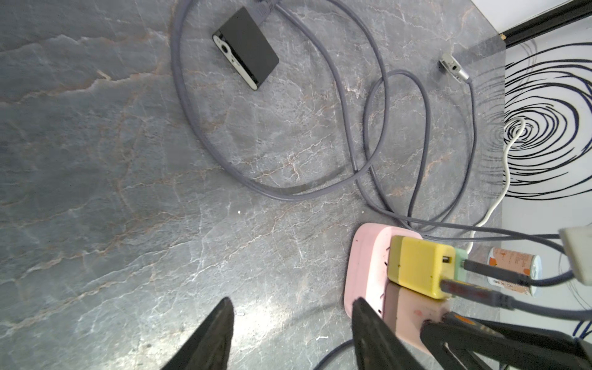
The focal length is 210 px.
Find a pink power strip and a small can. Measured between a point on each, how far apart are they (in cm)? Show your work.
Pink power strip: at (367, 279), depth ~ 19.6 cm
Small can: at (525, 264), depth ~ 38.8 cm
Gap across the image ~ 37.0 cm
Depth gap = 38.8 - 19.6 = 19.2 cm
Distance = sqrt(gap across the image**2 + depth gap**2) = sqrt(37.0**2 + 19.2**2) = 41.7 cm
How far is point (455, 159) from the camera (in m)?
0.347
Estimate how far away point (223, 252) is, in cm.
14.9
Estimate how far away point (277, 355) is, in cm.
17.3
